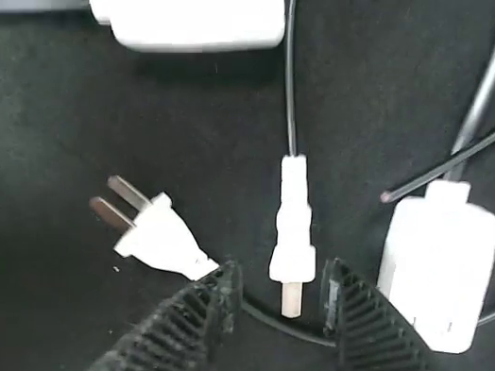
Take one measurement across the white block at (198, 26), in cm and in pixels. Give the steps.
Physical size ~ 4.9 cm
Edge pixels: (110, 26), (284, 26)
Size in pixels = 284 - 110 = 174 px
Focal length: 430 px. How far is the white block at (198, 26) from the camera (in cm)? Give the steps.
Distance from the camera = focal length * physical size / size in pixels = 430 * 4.9 / 174 = 12.1 cm
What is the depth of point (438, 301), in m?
0.139
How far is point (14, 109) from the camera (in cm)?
14.3
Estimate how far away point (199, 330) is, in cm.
10.2
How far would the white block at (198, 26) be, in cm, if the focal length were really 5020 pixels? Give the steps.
Distance from the camera = focal length * physical size / size in pixels = 5020 * 4.9 / 174 = 141.4 cm
